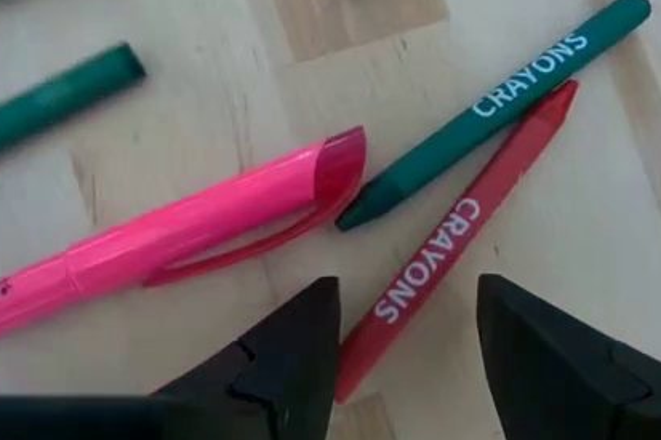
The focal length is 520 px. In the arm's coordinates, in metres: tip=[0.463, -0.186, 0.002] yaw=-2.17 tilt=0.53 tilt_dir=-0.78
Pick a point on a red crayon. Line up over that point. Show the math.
Red crayon: at (455, 244)
Where the gripper would land: (411, 301)
Gap right in the picture ≈ 0.010 m
Gap up in the picture ≈ 0.013 m
Picture right, in the arm's axes = (cos(yaw), sin(yaw)) = (cos(-2.17), sin(-2.17)) = (-0.564, -0.826)
Picture up, in the arm's axes = (-sin(yaw), cos(yaw)) = (0.826, -0.564)
Move = gap right · picture right + gap up · picture up = 0.010 · (-0.564, -0.826) + 0.013 · (0.826, -0.564) = (0.005, -0.016) m
Target = tip + move = (0.463, -0.186) + (0.005, -0.016) = (0.468, -0.202) m
Distance to move = √(0.005² + (-0.016)²) = 0.017 m
Lined up already (within 0.02 m)? 0.017 < 0.02, so yes
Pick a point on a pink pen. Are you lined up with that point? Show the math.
Pink pen: at (106, 279)
Where the gripper would land: (411, 301)
Gap right in the picture ≈ -0.061 m
Gap up in the picture ≈ 0.004 m
Picture right, in the arm's axes = (cos(yaw), sin(yaw)) = (cos(-2.17), sin(-2.17)) = (-0.564, -0.826)
Picture up, in the arm's axes = (-sin(yaw), cos(yaw)) = (0.826, -0.564)
Move = gap right · picture right + gap up · picture up = -0.061 · (-0.564, -0.826) + 0.004 · (0.826, -0.564) = (0.038, 0.048) m
Target = tip + move = (0.463, -0.186) + (0.038, 0.048) = (0.501, -0.138) m
Distance to move = √(0.038² + 0.048²) = 0.061 m
Lined up (within 0.02 m)? 0.061 ≥ 0.02, so no
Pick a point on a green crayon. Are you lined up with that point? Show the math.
Green crayon: at (500, 104)
Where the gripper would land: (411, 301)
Gap right in the picture ≈ 0.019 m
Gap up in the picture ≈ 0.042 m
Picture right, in the arm's axes = (cos(yaw), sin(yaw)) = (cos(-2.17), sin(-2.17)) = (-0.564, -0.826)
Picture up, in the arm's axes = (-sin(yaw), cos(yaw)) = (0.826, -0.564)
Move = gap right · picture right + gap up · picture up = 0.019 · (-0.564, -0.826) + 0.042 · (0.826, -0.564) = (0.024, -0.039) m
Target = tip + move = (0.463, -0.186) + (0.024, -0.039) = (0.487, -0.225) m
Distance to move = √(0.024² + (-0.039)²) = 0.046 m
Lined up (within 0.02 m)? 0.046 ≥ 0.02, so no
